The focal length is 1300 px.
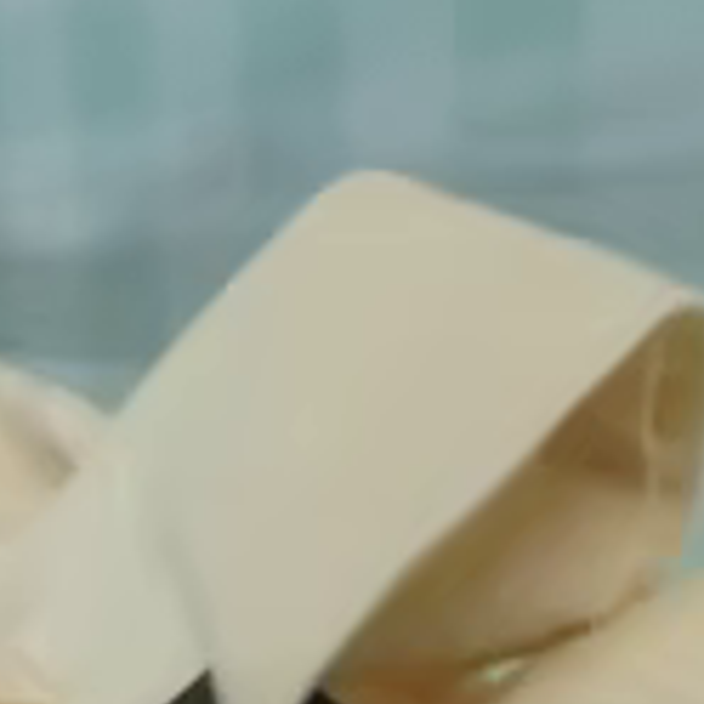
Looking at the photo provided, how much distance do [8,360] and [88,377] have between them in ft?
0.144

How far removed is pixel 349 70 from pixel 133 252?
0.352ft

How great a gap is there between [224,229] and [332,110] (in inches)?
2.23

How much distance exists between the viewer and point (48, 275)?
47.4cm

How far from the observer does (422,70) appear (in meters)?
0.376

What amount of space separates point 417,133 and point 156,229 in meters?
0.107

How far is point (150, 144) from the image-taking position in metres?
0.438

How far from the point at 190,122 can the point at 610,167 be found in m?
0.145

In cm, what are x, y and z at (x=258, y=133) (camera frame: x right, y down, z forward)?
(-3.0, -6.8, 41.3)

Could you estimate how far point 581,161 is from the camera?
354 millimetres

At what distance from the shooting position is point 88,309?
0.465 metres

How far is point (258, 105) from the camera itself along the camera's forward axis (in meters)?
0.411

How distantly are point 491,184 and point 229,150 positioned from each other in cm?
9.4

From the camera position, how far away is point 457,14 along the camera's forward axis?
36.7cm

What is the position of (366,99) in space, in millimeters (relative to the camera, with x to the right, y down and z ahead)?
(4, -74, 389)

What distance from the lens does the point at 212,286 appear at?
43.2cm

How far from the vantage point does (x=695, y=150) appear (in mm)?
338

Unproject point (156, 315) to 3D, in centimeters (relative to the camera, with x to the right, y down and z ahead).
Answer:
(-6.7, -1.3, 44.7)
